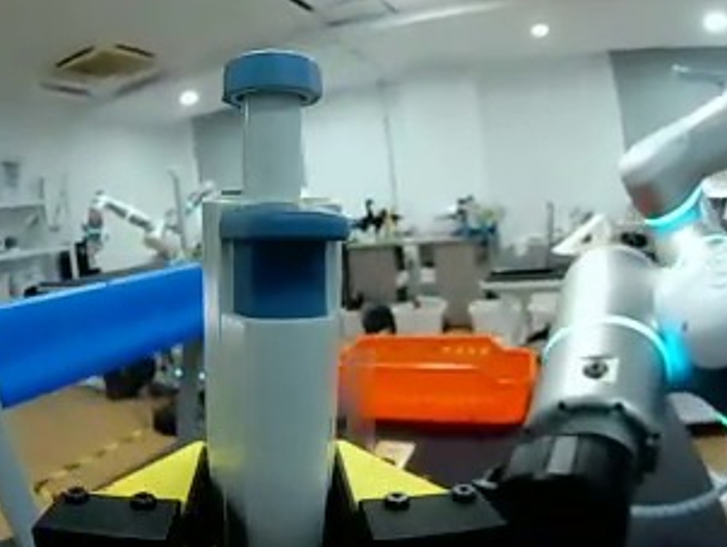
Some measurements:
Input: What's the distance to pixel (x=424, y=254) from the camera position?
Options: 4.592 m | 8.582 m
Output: 4.592 m
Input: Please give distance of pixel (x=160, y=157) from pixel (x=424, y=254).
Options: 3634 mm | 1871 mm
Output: 3634 mm
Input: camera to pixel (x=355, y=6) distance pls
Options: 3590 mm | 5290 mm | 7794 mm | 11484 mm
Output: 3590 mm
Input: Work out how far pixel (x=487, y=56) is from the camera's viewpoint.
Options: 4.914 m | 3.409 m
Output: 4.914 m
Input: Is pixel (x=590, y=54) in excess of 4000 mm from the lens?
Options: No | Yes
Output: Yes
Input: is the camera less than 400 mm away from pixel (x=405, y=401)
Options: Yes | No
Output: No
